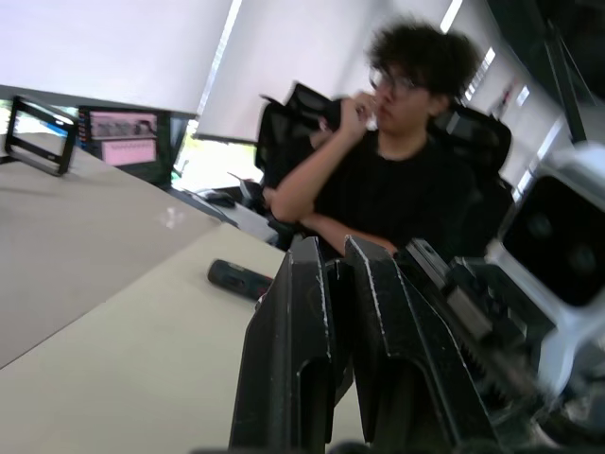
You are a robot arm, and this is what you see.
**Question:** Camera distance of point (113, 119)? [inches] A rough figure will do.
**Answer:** The depth is 34 in.

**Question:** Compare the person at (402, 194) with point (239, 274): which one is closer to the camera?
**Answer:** Point (239, 274) is nearer the lens.

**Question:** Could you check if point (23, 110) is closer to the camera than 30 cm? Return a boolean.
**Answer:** false

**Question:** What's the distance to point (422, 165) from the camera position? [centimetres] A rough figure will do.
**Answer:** About 92 cm.

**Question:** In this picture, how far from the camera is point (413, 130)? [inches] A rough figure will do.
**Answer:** Close to 35 in.

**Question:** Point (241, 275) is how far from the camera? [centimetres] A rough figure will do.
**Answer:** 49 cm or so.

